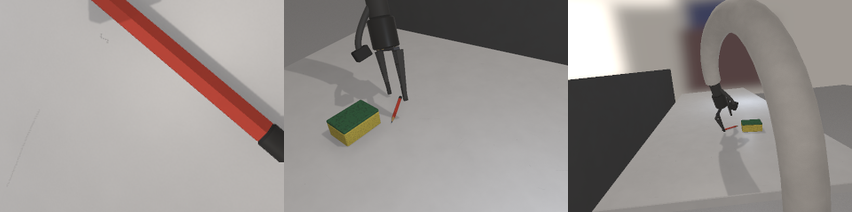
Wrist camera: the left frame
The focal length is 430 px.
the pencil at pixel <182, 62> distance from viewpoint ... 12.8 cm.
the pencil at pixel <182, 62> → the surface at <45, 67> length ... 5.8 cm.
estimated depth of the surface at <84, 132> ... 16.5 cm.
